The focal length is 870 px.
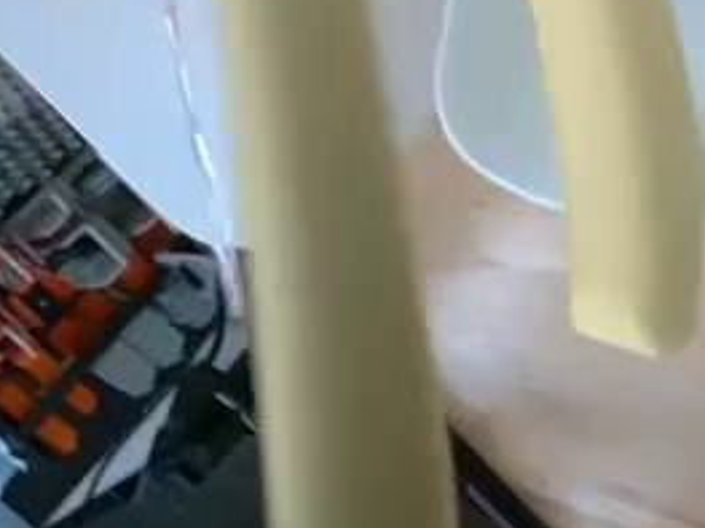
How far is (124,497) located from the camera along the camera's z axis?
59.2 cm

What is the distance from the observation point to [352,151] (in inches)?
2.67

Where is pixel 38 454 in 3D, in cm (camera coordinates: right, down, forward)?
(-101.8, 61.6, 267.4)

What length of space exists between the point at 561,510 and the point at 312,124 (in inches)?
23.75

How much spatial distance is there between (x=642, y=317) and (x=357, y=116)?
0.08 metres

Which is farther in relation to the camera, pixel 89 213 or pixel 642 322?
pixel 89 213

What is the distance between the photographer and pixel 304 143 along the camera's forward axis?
6.7 cm

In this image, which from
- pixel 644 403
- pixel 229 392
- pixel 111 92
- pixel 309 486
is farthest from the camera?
pixel 229 392

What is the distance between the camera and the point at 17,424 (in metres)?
2.57

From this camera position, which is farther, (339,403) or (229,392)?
(229,392)

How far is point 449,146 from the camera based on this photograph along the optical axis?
0.34 metres

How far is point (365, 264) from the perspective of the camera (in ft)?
0.22

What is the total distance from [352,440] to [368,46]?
0.100 ft

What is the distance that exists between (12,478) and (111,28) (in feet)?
9.45

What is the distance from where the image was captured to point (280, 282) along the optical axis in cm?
6.6

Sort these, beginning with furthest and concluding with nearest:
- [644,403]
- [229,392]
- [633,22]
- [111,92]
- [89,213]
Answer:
1. [89,213]
2. [229,392]
3. [644,403]
4. [111,92]
5. [633,22]

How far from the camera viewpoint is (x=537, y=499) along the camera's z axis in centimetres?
64.0

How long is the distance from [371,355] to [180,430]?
0.51 meters

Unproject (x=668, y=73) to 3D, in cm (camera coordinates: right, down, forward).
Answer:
(4.2, -2.5, 12.7)

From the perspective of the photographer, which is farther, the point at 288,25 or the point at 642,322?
the point at 642,322

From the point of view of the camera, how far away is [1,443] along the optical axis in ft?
8.60

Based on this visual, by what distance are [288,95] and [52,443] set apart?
2.87 meters

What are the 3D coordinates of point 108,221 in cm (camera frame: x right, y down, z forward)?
(-66.1, -11.7, 229.1)
